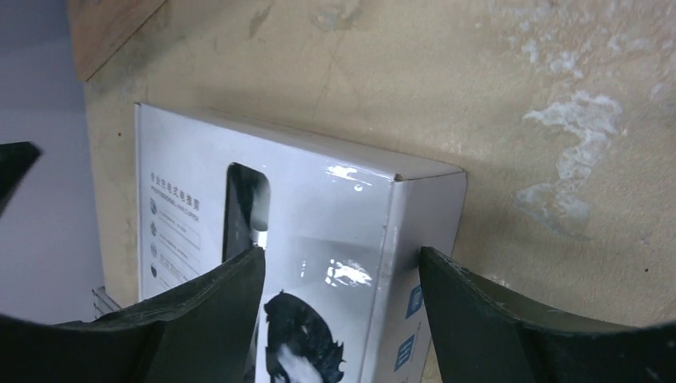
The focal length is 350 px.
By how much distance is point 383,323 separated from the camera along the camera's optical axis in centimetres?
14.0

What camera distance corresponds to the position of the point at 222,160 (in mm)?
206

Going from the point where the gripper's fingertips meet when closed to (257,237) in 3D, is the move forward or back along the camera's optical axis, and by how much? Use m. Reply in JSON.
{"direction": "forward", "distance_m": 0.041}

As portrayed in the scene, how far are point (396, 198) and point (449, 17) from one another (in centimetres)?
10.4

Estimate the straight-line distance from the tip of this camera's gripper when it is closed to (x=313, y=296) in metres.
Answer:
0.027

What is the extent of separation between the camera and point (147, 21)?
1.319 ft

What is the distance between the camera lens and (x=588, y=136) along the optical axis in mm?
138

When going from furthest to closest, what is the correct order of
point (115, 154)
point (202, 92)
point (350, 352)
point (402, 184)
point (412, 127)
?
1. point (115, 154)
2. point (202, 92)
3. point (412, 127)
4. point (350, 352)
5. point (402, 184)

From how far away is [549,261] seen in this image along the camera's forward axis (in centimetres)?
15.2

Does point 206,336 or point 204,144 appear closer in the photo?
point 206,336

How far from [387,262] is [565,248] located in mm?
80

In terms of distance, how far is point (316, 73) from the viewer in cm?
23.3

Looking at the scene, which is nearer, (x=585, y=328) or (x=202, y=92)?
(x=585, y=328)

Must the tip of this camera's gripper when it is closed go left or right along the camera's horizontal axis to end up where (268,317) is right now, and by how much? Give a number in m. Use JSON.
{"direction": "left", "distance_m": 0.040}

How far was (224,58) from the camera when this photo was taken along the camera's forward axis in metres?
0.306

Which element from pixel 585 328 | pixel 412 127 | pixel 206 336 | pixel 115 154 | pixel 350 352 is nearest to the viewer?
pixel 585 328

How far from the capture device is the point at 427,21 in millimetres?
177

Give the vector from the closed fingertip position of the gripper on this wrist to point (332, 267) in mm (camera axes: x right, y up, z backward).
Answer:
(-4, -5, -3)

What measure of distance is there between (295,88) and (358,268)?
6.17 inches

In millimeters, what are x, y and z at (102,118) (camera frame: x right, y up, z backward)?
(-397, 127, -561)

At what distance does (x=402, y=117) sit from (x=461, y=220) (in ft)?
0.213

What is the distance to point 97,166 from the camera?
610mm

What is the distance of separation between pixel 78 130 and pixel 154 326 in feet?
2.493

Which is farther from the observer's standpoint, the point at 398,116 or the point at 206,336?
the point at 398,116

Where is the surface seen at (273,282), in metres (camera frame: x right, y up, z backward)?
(-0.038, -0.045, -0.182)

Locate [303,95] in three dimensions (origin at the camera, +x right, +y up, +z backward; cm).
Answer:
(-2.9, 7.1, -24.4)

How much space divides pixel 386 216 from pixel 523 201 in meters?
0.071
